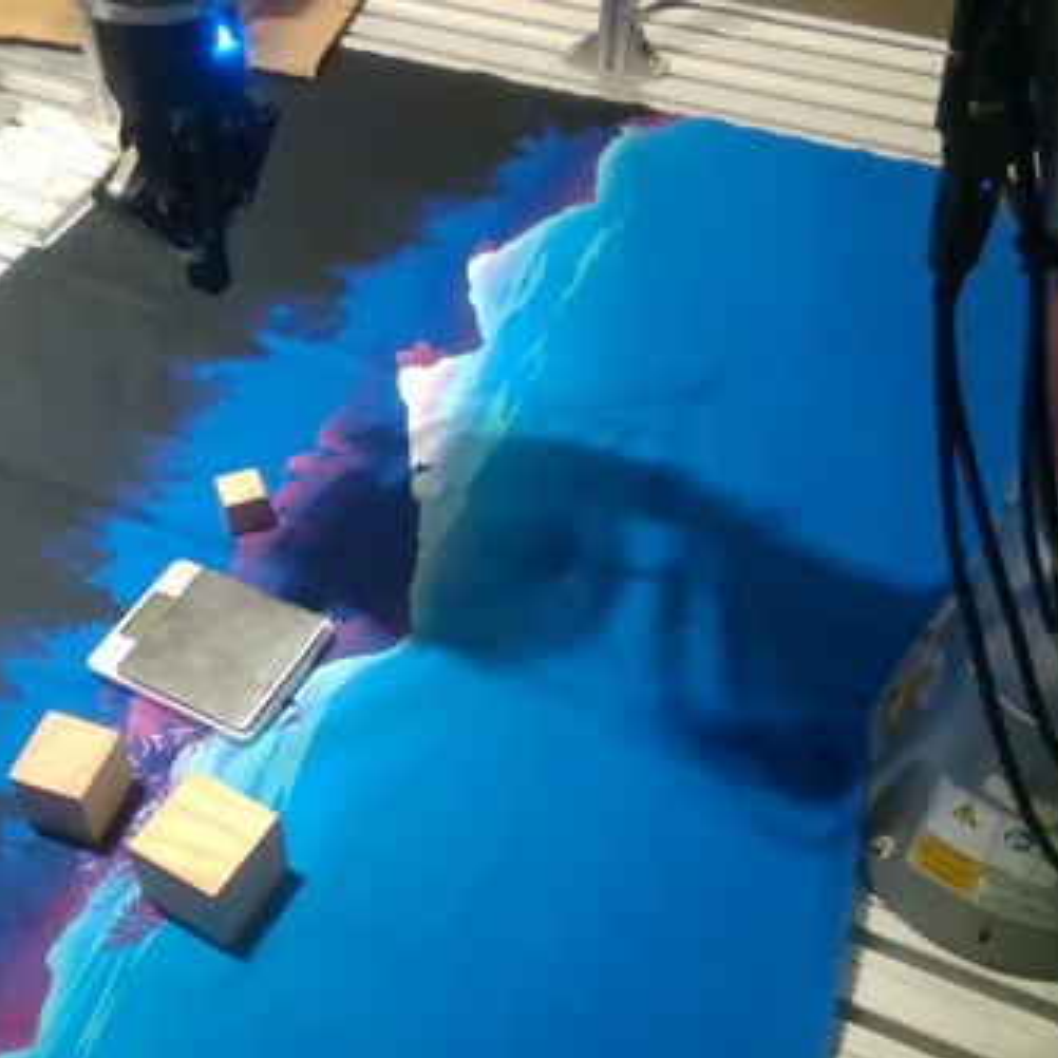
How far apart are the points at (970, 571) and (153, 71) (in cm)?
46.7
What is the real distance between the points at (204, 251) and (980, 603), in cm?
44.9
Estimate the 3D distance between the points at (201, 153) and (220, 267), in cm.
8.7
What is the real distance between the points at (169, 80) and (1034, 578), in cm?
47.7
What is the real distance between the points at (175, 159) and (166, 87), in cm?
4.8
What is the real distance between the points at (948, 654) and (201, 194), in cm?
45.1
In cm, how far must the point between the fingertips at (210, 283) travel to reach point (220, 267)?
1.3
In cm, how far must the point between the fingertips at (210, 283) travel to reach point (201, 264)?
2.7
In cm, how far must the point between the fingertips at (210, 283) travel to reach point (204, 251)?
3.1
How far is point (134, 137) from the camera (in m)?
0.75
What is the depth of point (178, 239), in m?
0.79
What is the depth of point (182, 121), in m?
0.75
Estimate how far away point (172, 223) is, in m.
0.78
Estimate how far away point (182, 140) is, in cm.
75.6
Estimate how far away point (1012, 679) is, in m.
0.68
